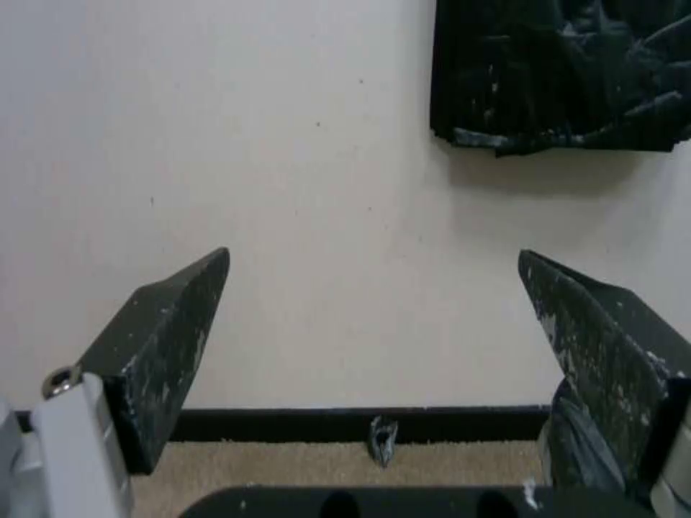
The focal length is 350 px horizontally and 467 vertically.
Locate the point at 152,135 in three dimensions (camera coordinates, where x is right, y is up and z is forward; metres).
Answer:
(-0.276, 0.137, 0.500)

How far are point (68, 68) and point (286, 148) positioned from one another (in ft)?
1.014

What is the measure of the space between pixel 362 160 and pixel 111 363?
450 mm

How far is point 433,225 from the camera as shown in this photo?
0.523 m

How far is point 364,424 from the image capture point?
25.01 inches

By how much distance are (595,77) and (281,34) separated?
0.376m

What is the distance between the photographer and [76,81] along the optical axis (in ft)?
1.583

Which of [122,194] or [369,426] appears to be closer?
[122,194]

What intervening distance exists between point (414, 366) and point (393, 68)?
359 millimetres

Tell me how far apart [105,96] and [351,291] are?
411mm

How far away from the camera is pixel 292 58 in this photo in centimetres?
46.0

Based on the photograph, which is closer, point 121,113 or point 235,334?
point 121,113

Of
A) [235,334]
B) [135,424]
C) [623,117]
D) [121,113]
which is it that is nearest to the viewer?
[135,424]

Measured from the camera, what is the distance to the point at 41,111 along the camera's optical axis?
0.497 metres

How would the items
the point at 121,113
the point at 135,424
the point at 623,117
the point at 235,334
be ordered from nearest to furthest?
the point at 135,424 < the point at 623,117 < the point at 121,113 < the point at 235,334

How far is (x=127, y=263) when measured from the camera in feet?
1.853

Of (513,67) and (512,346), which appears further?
(512,346)

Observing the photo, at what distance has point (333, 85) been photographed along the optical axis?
468 mm

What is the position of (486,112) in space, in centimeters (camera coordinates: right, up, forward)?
(17.3, 13.7, 42.7)

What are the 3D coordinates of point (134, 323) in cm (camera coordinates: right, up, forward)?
(-5.0, -1.1, 8.3)

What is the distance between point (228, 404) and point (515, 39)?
0.615 meters

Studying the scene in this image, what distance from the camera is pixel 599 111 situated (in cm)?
40.4

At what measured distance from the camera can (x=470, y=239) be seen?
528mm
